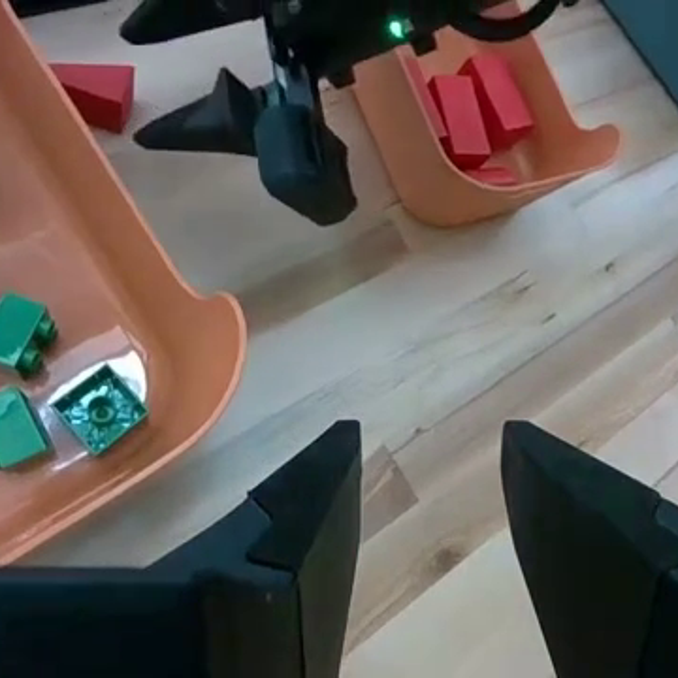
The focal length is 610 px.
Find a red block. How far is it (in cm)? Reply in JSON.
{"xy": [503, 104], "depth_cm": 42.3}
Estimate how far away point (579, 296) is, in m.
0.446
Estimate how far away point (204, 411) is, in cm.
23.5
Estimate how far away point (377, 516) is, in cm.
35.0
